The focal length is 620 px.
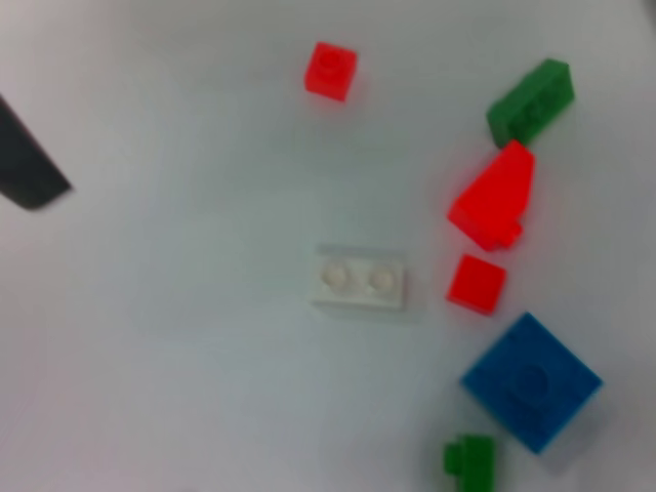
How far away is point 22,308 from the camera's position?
218mm

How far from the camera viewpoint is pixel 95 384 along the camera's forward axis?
21.1 cm

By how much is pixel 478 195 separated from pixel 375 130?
47 millimetres

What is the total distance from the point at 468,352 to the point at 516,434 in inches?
1.17

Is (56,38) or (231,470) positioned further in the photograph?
(56,38)

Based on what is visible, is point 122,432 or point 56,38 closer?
point 122,432

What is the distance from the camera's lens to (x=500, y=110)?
0.22 m

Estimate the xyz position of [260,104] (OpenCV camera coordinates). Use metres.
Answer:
(-0.028, -0.055, 0.234)

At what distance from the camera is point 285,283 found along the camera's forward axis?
0.22 metres

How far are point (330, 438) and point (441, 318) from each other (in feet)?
0.18

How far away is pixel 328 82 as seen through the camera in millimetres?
225

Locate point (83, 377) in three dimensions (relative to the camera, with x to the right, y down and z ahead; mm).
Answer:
(-85, 43, 212)

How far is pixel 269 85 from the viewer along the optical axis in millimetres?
236

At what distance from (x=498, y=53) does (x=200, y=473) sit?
0.18 m

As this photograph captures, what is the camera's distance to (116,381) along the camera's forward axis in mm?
211

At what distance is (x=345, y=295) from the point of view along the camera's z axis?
0.21 meters

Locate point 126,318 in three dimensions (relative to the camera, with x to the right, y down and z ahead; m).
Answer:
(-0.072, 0.024, 0.216)

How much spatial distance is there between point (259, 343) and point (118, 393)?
50 mm

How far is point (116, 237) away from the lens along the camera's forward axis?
224mm
